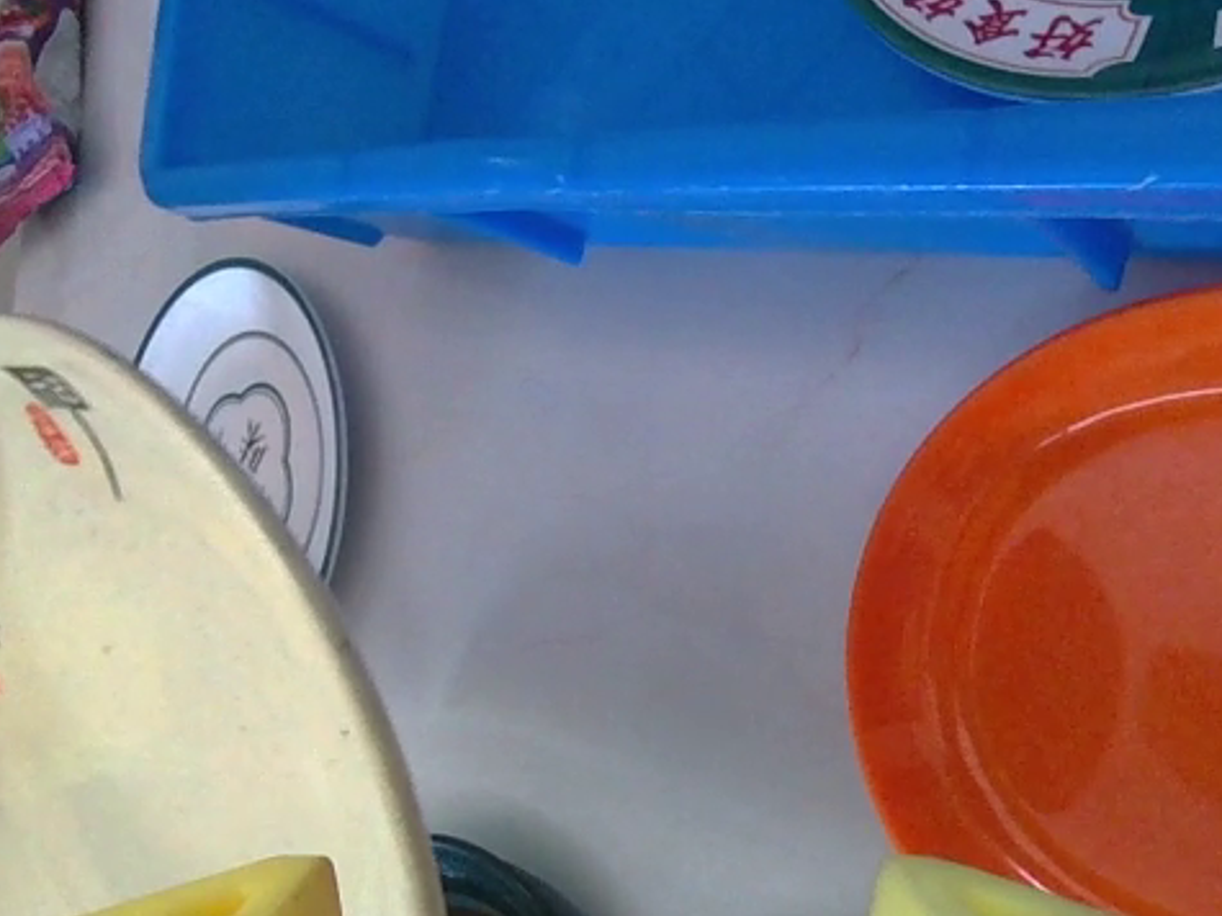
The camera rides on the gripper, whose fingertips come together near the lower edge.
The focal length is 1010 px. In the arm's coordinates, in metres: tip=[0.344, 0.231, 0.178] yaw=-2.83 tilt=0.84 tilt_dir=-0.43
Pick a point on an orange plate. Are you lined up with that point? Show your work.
Orange plate: at (1138, 652)
Spot straight below the gripper: (1065, 741)
Offset right in the picture ≈ 0.015 m
Offset up in the picture ≈ 0.019 m
Picture right, in the arm's axes = (cos(yaw), sin(yaw)) = (cos(-2.83), sin(-2.83)) = (-0.952, -0.307)
Picture up, in the arm's axes = (-sin(yaw), cos(yaw)) = (0.307, -0.952)
Move = offset right × picture right + offset up × picture up = 0.015 × (-0.952, -0.307) + 0.019 × (0.307, -0.952) = (-0.008, -0.023) m
Target = tip + move = (0.344, 0.231) + (-0.008, -0.023) = (0.336, 0.208) m
Distance to move = √((-0.008)² + (-0.023)²) = 0.024 m
Lined up (within 0.02 m)? 0.024 ≥ 0.02, so no
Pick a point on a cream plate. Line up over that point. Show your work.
Cream plate: at (111, 703)
Spot straight below the gripper: (1065, 741)
Offset right in the picture ≈ -0.115 m
Offset up in the picture ≈ 0.011 m
Picture right, in the arm's axes = (cos(yaw), sin(yaw)) = (cos(-2.83), sin(-2.83)) = (-0.952, -0.307)
Picture up, in the arm's axes = (-sin(yaw), cos(yaw)) = (0.307, -0.952)
Move = offset right × picture right + offset up × picture up = -0.115 × (-0.952, -0.307) + 0.011 × (0.307, -0.952) = (0.113, 0.025) m
Target = tip + move = (0.344, 0.231) + (0.113, 0.025) = (0.457, 0.256) m
Distance to move = √(0.113² + 0.025²) = 0.116 m
Lined up before moving (within 0.02 m)? 0.116 ≥ 0.02, so no
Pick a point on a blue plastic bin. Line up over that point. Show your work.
Blue plastic bin: at (675, 83)
Spot straight below the gripper: (1065, 741)
Offset right in the picture ≈ -0.099 m
Offset up in the picture ≈ 0.176 m
Picture right, in the arm's axes = (cos(yaw), sin(yaw)) = (cos(-2.83), sin(-2.83)) = (-0.952, -0.307)
Picture up, in the arm's axes = (-sin(yaw), cos(yaw)) = (0.307, -0.952)
Move = offset right × picture right + offset up × picture up = -0.099 × (-0.952, -0.307) + 0.176 × (0.307, -0.952) = (0.148, -0.137) m
Target = tip + move = (0.344, 0.231) + (0.148, -0.137) = (0.492, 0.094) m
Distance to move = √(0.148² + (-0.137)²) = 0.202 m
Lined up before moving (within 0.02 m)? 0.202 ≥ 0.02, so no
